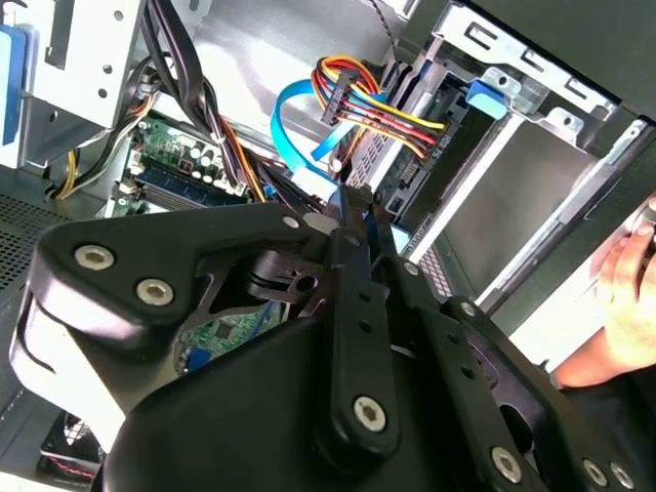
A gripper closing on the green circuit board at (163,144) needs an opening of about 3.4 cm.
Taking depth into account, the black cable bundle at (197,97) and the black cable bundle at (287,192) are 8.5 cm apart.
